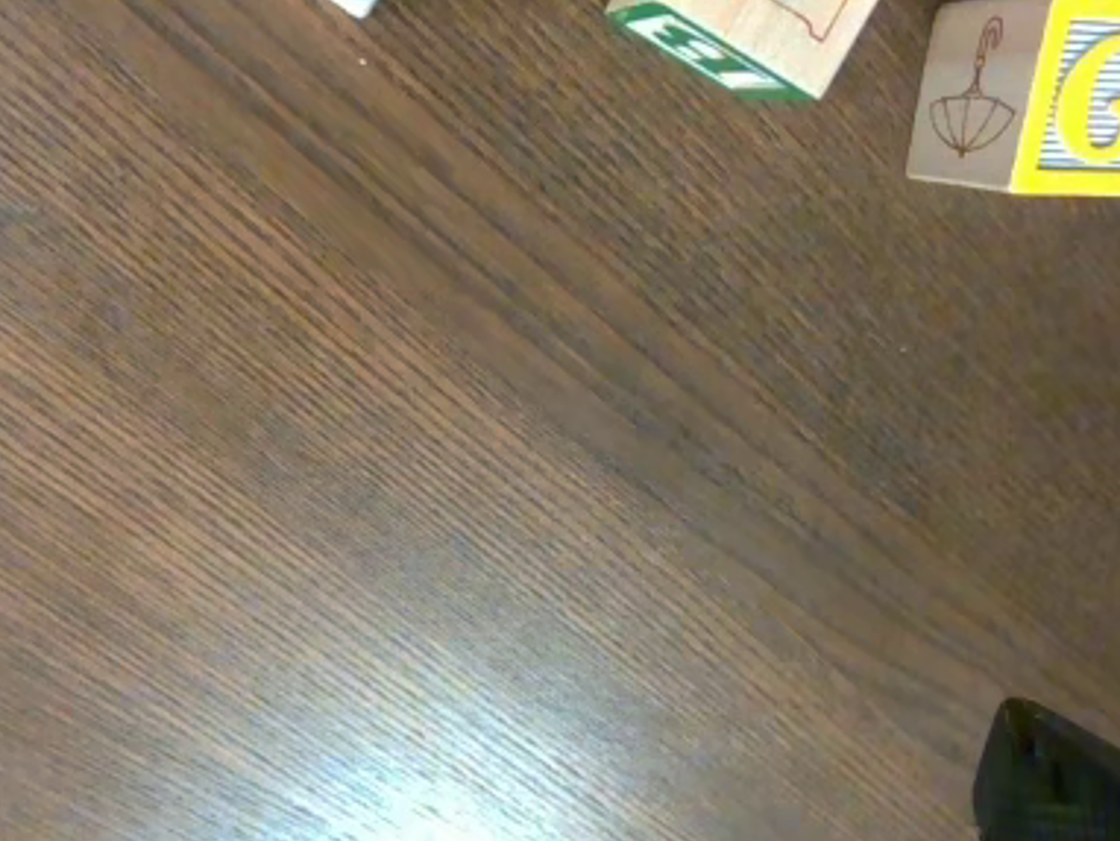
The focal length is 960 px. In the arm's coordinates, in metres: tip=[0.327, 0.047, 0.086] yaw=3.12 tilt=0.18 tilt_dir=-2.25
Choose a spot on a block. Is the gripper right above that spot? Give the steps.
Block: at (1071, 71)
Where the gripper would land: (392, 460)
Gap right in the picture ≈ 0.103 m
Gap up in the picture ≈ 0.071 m
Picture right, in the arm's axes = (cos(yaw), sin(yaw)) = (cos(3.12), sin(3.12)) = (-1.000, 0.022)
Picture up, in the arm's axes = (-sin(yaw), cos(yaw)) = (-0.022, -1.000)
Move = gap right × picture right + gap up × picture up = 0.103 × (-1.000, 0.022) + 0.071 × (-0.022, -1.000) = (-0.105, -0.069) m
Target = tip + move = (0.327, 0.047) + (-0.105, -0.069) = (0.222, -0.022) m
Distance to move = √((-0.105)² + (-0.069)²) = 0.126 m
Lined up (within 0.02 m)? 0.126 ≥ 0.02, so no
